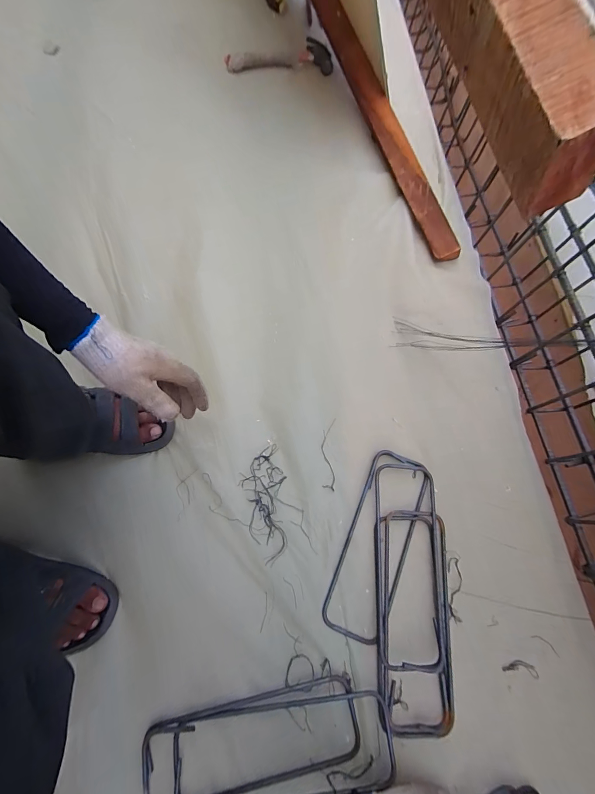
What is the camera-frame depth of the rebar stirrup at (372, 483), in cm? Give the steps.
Edges: (405, 457), (345, 636)
Real span across the view ≈ 30.9 cm
Apparent span = √((405 - 345)² + (636 - 457)²) = 189 px
Focal length ≈ 330 px
Depth = focal length · real span / apparent span = 330 · 30.9 / 189 = 54.0 cm
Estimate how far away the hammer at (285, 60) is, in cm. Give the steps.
Edges: (224, 57), (332, 60)
Real span across the view ≈ 30.7 cm
Apparent span = √((332 - 224)² + (60 - 57)²) = 108 px
Depth = focal length · real span / apparent span = 330 · 30.7 / 108 = 93.8 cm
